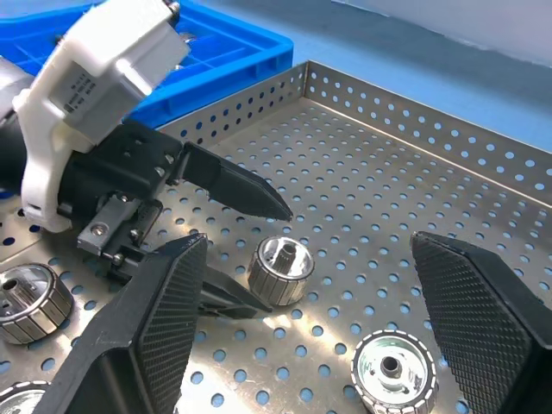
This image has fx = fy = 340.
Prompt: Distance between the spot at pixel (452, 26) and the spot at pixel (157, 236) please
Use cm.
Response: 54.1 cm.

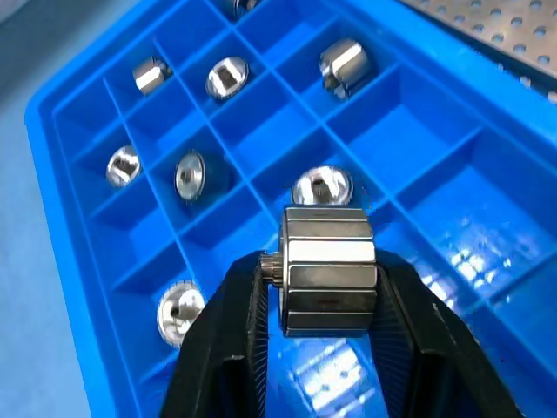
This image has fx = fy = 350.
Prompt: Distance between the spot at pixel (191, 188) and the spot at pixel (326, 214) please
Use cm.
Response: 13.0 cm.

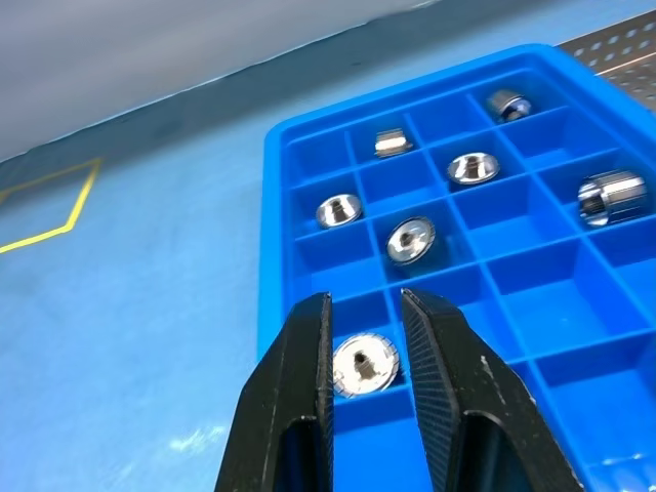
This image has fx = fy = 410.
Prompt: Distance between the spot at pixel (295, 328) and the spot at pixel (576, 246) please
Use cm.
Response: 17.8 cm.

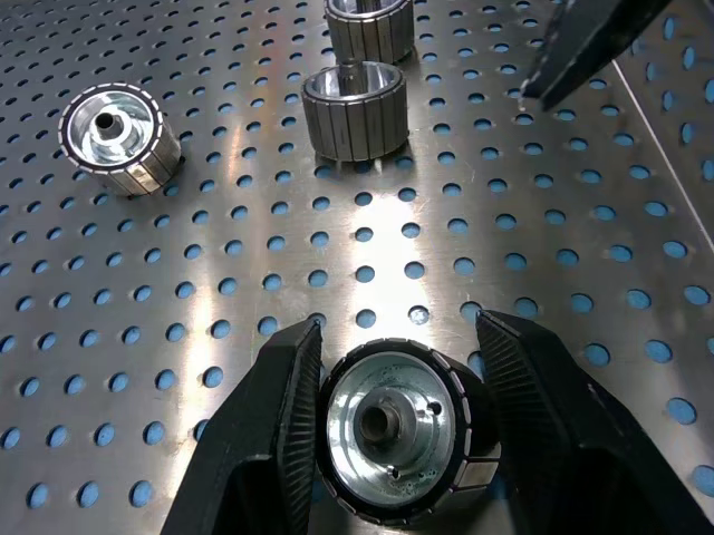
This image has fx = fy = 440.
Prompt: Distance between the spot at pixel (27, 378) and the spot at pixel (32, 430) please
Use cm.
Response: 1.9 cm.

